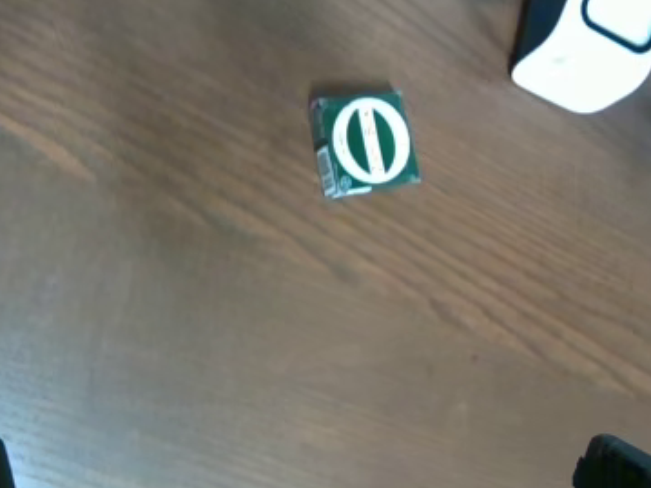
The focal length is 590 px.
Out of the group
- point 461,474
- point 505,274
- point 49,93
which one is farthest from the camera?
point 505,274

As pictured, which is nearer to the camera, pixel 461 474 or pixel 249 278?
pixel 249 278

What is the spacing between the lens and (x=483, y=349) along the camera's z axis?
444 mm

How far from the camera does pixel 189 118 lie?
0.378 metres

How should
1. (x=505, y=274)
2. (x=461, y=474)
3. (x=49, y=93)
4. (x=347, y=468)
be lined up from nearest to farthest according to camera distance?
1. (x=49, y=93)
2. (x=347, y=468)
3. (x=461, y=474)
4. (x=505, y=274)

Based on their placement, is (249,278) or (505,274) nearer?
(249,278)

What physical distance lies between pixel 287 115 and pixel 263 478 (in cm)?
24.0

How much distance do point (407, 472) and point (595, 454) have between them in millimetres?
340

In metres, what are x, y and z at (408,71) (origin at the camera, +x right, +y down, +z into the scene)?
(0.061, -0.128, 0.446)

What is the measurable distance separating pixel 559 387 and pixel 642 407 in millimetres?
89

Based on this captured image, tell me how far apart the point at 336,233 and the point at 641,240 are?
0.284 m

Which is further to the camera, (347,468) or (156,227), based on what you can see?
(347,468)

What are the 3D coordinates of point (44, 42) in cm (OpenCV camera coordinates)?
(-17.0, -12.2, 34.8)

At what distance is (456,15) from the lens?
1.540 ft

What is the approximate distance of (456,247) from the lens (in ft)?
1.460

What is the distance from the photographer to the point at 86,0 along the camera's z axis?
36.1cm

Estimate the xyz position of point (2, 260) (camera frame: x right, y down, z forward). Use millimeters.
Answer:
(-185, 9, 326)

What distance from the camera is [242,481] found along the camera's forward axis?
14.31 inches

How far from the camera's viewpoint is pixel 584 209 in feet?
1.634

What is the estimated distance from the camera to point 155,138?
14.49 inches

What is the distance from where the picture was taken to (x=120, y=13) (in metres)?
0.368

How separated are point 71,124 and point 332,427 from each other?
25.5 centimetres
